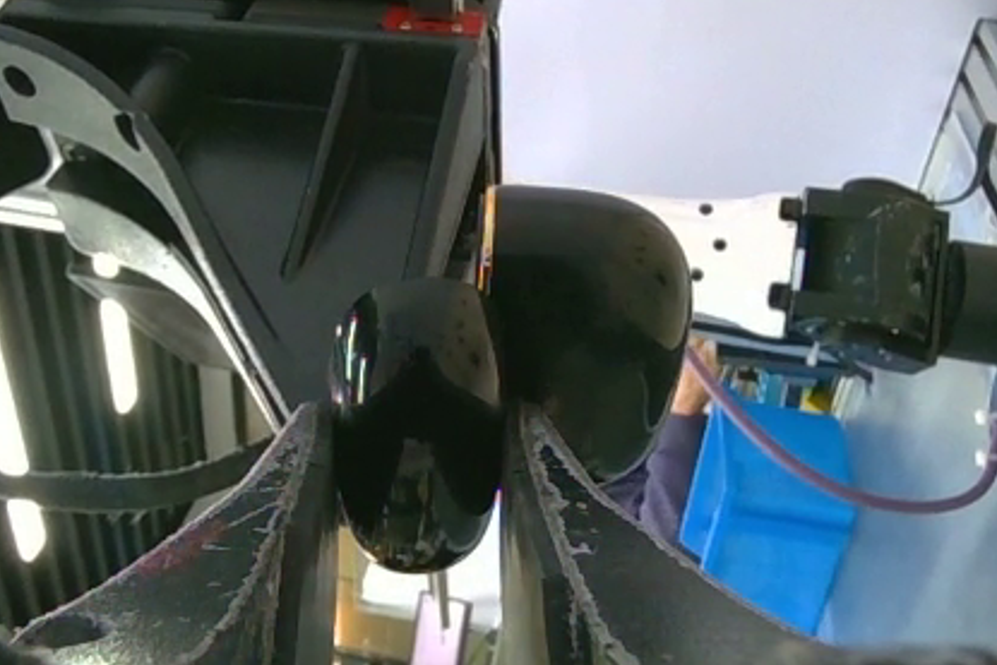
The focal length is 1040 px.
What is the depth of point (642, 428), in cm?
14.9
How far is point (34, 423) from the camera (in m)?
3.623
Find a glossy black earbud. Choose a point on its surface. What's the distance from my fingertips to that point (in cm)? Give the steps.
Where the fingertips would meet: pixel (426, 422), depth ≈ 14.9 cm
Glossy black earbud: pixel (414, 385), depth ≈ 12.2 cm
Forward = object depth - fingertip depth = 12.2 - 14.9 = -2.7 cm
Right of the fingertips ≈ -0.1 cm
Down from the fingertips ≈ -0.8 cm
Distance = √(forward² + right² + down²) = √((-2.7)² + (-0.1)² + (-0.8)²) = 2.8 cm
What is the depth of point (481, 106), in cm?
19.9
